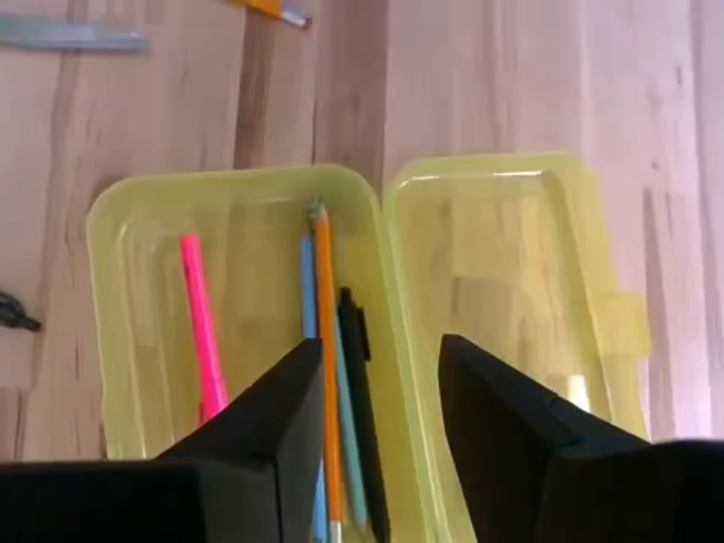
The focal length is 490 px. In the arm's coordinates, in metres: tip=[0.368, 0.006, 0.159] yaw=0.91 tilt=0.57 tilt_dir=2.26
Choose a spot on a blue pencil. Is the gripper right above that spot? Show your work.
Blue pencil: at (309, 294)
Spot straight below the gripper: (311, 360)
Offset right in the image ≈ -0.002 m
Offset up in the image ≈ 0.035 m
Image right, in the arm's axes = (cos(yaw), sin(yaw)) = (cos(0.91), sin(0.91)) = (0.614, 0.790)
Image up, in the arm's axes = (-sin(yaw), cos(yaw)) = (-0.790, 0.614)
Move = offset right × image right + offset up × image up = -0.002 × (0.614, 0.790) + 0.035 × (-0.790, 0.614) = (-0.029, 0.020) m
Goal = tip + move = (0.368, 0.006) + (-0.029, 0.020) = (0.339, 0.026) m
Length of the move = √((-0.029)² + 0.020²) = 0.035 m
Lined up (within 0.02 m)? 0.035 ≥ 0.02, so no
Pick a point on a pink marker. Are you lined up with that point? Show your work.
Pink marker: at (205, 338)
Spot straight below the gripper: (311, 360)
Offset right in the image ≈ -0.055 m
Offset up in the image ≈ 0.010 m
Image right, in the arm's axes = (cos(yaw), sin(yaw)) = (cos(0.91), sin(0.91)) = (0.614, 0.790)
Image up, in the arm's axes = (-sin(yaw), cos(yaw)) = (-0.790, 0.614)
Move = offset right × image right + offset up × image up = -0.055 × (0.614, 0.790) + 0.010 × (-0.790, 0.614) = (-0.042, -0.037) m
Goal = tip + move = (0.368, 0.006) + (-0.042, -0.037) = (0.326, -0.031) m
Length of the move = √((-0.042)² + (-0.037)²) = 0.056 m
Lined up (within 0.02 m)? 0.056 ≥ 0.02, so no
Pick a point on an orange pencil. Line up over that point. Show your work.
Orange pencil: at (319, 211)
Spot straight below the gripper: (311, 360)
Offset right in the image ≈ 0.002 m
Offset up in the image ≈ 0.082 m
Image right, in the arm's axes = (cos(yaw), sin(yaw)) = (cos(0.91), sin(0.91)) = (0.614, 0.790)
Image up, in the arm's axes = (-sin(yaw), cos(yaw)) = (-0.790, 0.614)
Move = offset right × image right + offset up × image up = 0.002 × (0.614, 0.790) + 0.082 × (-0.790, 0.614) = (-0.064, 0.052) m
Goal = tip + move = (0.368, 0.006) + (-0.064, 0.052) = (0.304, 0.058) m
Length of the move = √((-0.064)² + 0.052²) = 0.082 m
Lined up already (within 0.02 m)? 0.082 ≥ 0.02, so no
